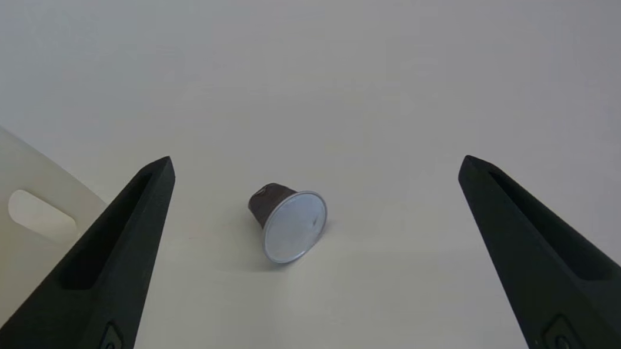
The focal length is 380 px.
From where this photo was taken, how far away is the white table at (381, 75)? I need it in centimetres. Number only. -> 25.1
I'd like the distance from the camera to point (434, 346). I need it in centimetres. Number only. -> 16.3
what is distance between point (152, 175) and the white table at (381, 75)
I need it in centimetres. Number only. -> 18.5
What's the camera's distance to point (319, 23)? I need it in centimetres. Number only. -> 28.4
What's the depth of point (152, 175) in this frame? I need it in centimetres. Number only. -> 10.3
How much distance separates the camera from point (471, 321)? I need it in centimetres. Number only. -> 16.8
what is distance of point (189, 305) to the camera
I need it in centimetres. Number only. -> 17.9
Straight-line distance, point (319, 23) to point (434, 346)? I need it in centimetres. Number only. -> 22.7
